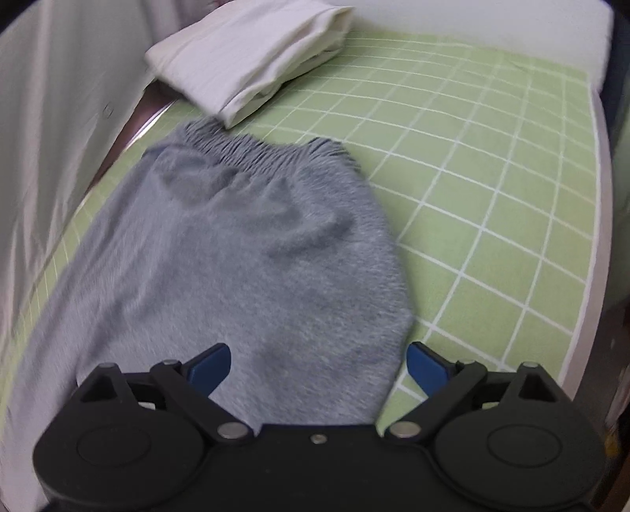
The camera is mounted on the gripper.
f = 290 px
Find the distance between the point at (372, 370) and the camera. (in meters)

about 0.150 meters

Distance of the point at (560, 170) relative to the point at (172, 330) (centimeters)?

about 32.9 centimeters

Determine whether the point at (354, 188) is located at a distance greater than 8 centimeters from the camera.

yes

